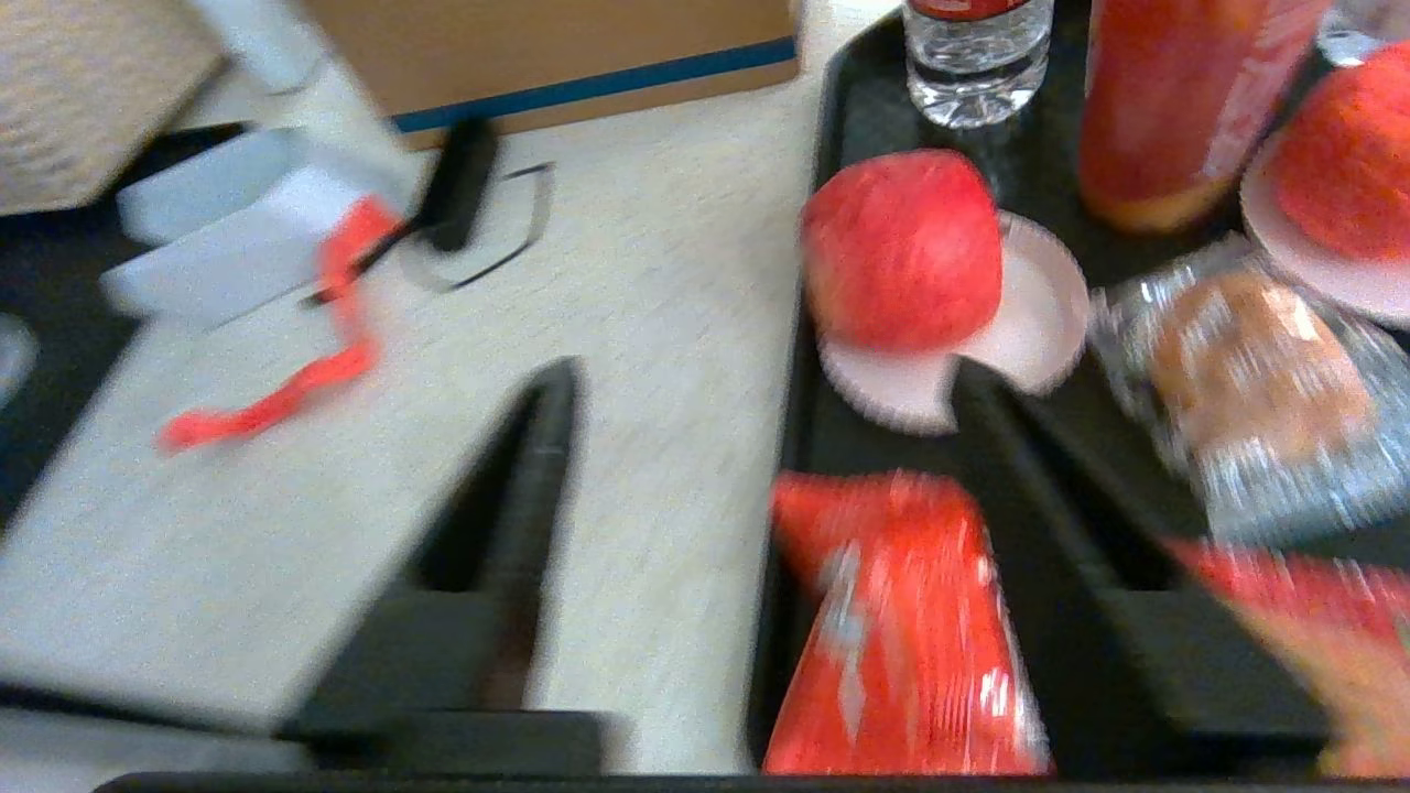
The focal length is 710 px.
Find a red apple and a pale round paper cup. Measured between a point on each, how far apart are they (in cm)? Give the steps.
Red apple: at (903, 246), depth ≈ 24.2 cm
Pale round paper cup: at (893, 387), depth ≈ 28.6 cm
Offset across the image ≈ 4.8 cm
Depth offset = 28.6 − 24.2 = 4.4 cm
Distance = √(offset across the image² + depth offset²) = √(4.8² + 4.4²) = 6.5 cm
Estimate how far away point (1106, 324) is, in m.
0.26
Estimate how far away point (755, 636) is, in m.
0.25
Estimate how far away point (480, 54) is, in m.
0.41
